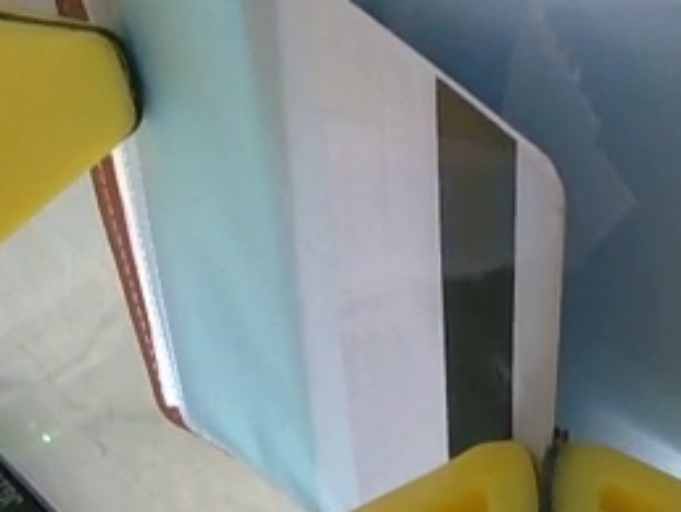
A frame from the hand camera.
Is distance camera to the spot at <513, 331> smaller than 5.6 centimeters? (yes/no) no
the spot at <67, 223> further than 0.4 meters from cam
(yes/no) no
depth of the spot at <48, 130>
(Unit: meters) Its depth is about 0.144 meters.
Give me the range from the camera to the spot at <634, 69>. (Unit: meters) The camera is 0.089 meters from the spot at <634, 69>.
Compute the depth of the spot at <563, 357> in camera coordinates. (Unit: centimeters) Approximately 11.4 centimeters.
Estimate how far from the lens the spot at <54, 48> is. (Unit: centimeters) Estimated at 14.3 centimeters.
